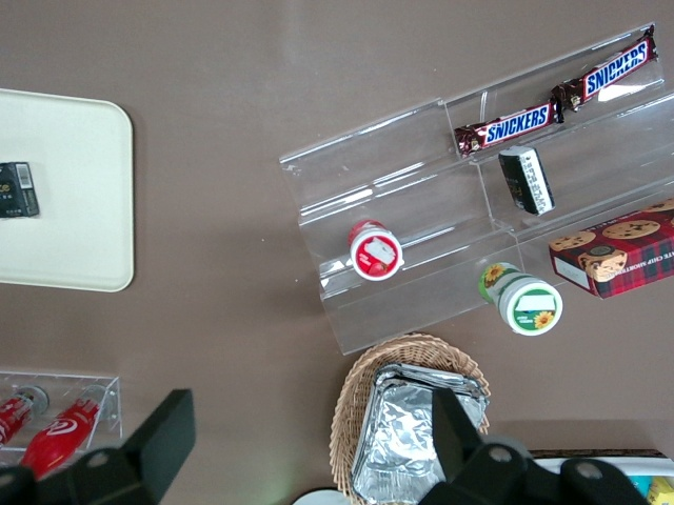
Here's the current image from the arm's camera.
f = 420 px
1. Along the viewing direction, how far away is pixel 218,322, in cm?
61.8 cm
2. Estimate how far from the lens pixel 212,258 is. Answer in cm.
59.4 cm
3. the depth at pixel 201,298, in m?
0.609 m
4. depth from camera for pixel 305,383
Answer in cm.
64.4 cm
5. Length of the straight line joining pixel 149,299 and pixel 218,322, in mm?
104 mm
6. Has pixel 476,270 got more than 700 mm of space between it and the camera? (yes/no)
no
